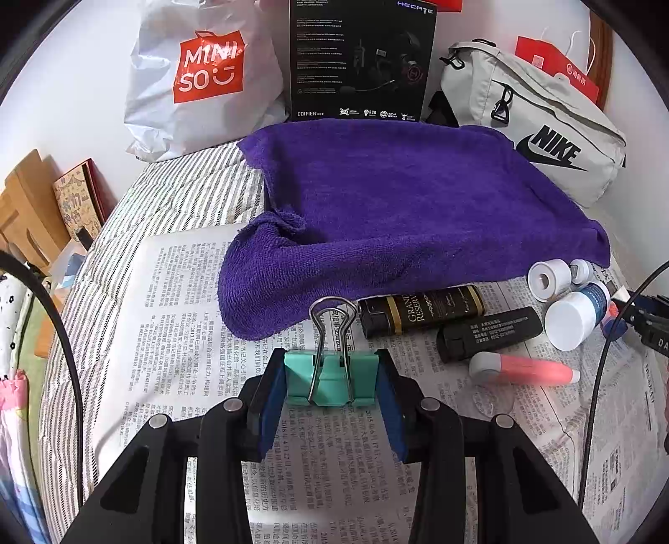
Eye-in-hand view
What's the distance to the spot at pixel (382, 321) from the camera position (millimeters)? Depth: 130 mm.
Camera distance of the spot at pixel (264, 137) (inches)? Close to 8.3 in.
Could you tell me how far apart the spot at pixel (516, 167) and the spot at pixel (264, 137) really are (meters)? Estimated: 0.320 m.
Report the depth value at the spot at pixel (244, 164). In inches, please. I'd say 9.9 in.
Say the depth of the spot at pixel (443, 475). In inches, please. Depth: 1.8 in.
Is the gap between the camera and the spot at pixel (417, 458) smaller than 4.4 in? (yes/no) Yes
